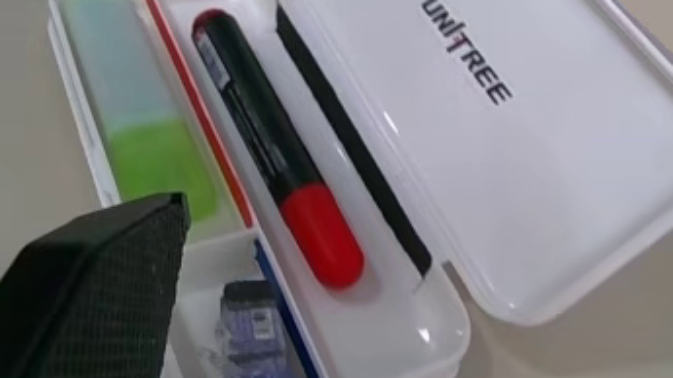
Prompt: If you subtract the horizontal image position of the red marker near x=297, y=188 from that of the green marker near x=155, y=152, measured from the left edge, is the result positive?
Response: no

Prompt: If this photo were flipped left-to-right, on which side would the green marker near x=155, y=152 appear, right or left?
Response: right

